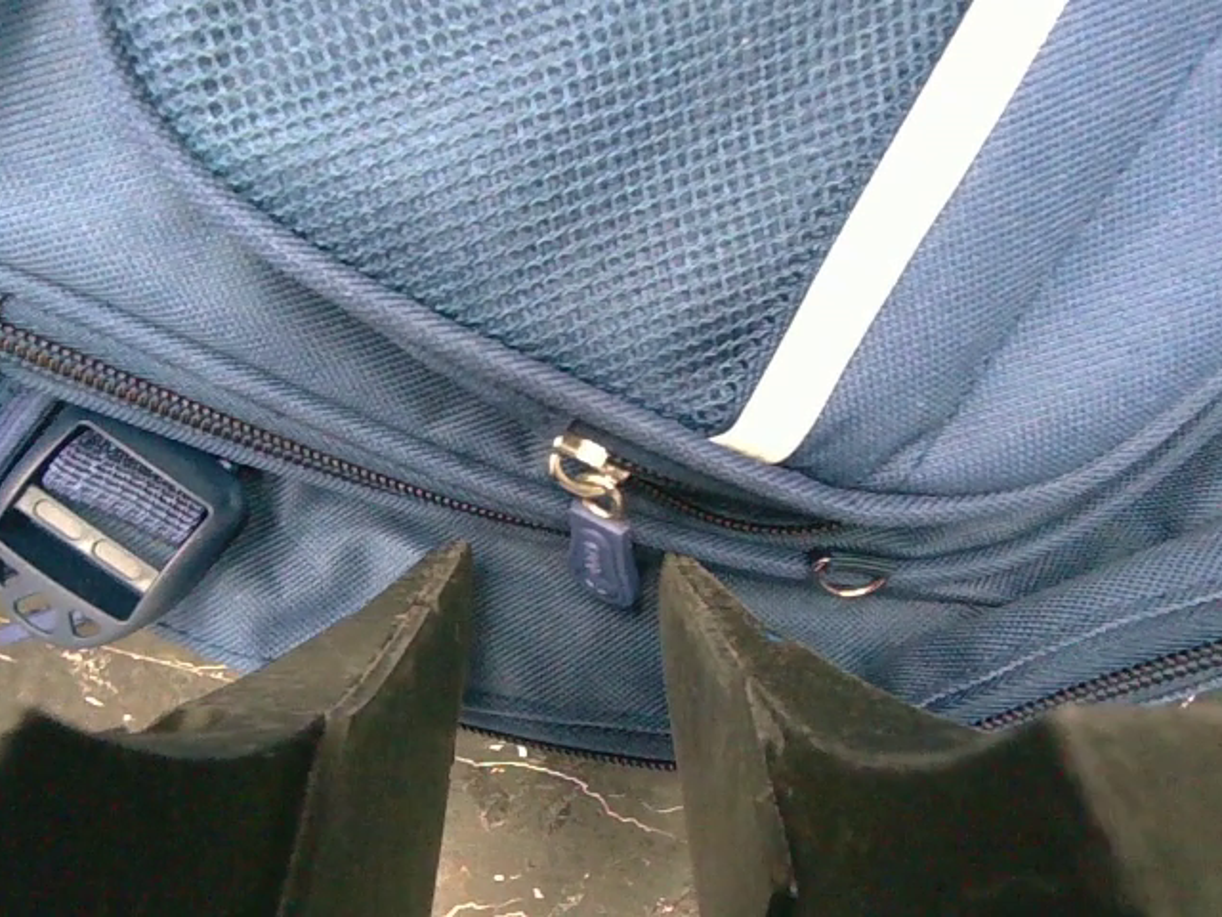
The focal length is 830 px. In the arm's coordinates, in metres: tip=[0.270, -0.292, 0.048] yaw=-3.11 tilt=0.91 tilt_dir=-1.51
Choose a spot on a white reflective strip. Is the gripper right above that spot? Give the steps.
White reflective strip: pixel (778, 405)
Spot straight below the gripper: (562, 564)
Gap right in the image ≈ 0.031 m
Gap up in the image ≈ 0.024 m
Image right, in the arm's axes = (cos(yaw), sin(yaw)) = (cos(-3.11), sin(-3.11)) = (-1.000, -0.032)
Image up, in the arm's axes = (-sin(yaw), cos(yaw)) = (0.032, -1.000)
Move = gap right × image right + gap up × image up = 0.031 × (-1.000, -0.032) + 0.024 × (0.032, -1.000) = (-0.030, -0.025) m
Target = tip + move = (0.270, -0.292) + (-0.030, -0.025) = (0.240, -0.317) m
Length of the move = √((-0.030)² + (-0.025)²) = 0.039 m
Lined up (within 0.02 m)? 0.039 ≥ 0.02, so no
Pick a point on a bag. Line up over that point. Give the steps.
Bag: pixel (902, 277)
Spot straight below the gripper: (562, 564)
Gap right in the image ≈ 0.046 m
Gap up in the image ≈ 0.041 m
Image right, in the arm's axes = (cos(yaw), sin(yaw)) = (cos(-3.11), sin(-3.11)) = (-1.000, -0.032)
Image up, in the arm's axes = (-sin(yaw), cos(yaw)) = (0.032, -1.000)
Move = gap right × image right + gap up × image up = 0.046 × (-1.000, -0.032) + 0.041 × (0.032, -1.000) = (-0.045, -0.042) m
Target = tip + move = (0.270, -0.292) + (-0.045, -0.042) = (0.225, -0.334) m
Length of the move = √((-0.045)² + (-0.042)²) = 0.062 m
Lined up before the move (within 0.02 m)? 0.062 ≥ 0.02, so no
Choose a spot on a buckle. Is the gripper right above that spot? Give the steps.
Buckle: pixel (121, 507)
Spot straight below the gripper: (562, 564)
Gap right in the image ≈ -0.071 m
Gap up in the image ≈ 0.010 m
Image right, in the arm's axes = (cos(yaw), sin(yaw)) = (cos(-3.11), sin(-3.11)) = (-1.000, -0.032)
Image up, in the arm's axes = (-sin(yaw), cos(yaw)) = (0.032, -1.000)
Move = gap right × image right + gap up × image up = -0.071 × (-1.000, -0.032) + 0.010 × (0.032, -1.000) = (0.071, -0.008) m
Target = tip + move = (0.270, -0.292) + (0.071, -0.008) = (0.341, -0.300) m
Length of the move = √(0.071² + (-0.008)²) = 0.071 m
Lined up (within 0.02 m)? 0.071 ≥ 0.02, so no
